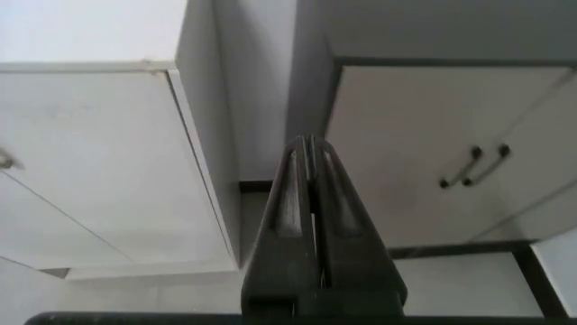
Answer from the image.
[INFO] depth offset the spot at pixel column 220, row 25 relative to the spot at pixel column 189, row 48 (centimetres): 23.6
[INFO] depth at the spot at pixel column 549, row 19 (centimetres): 48.2
[INFO] distant one of the spot at pixel column 459, row 48, the spot at pixel column 42, row 46: spot at pixel column 459, row 48
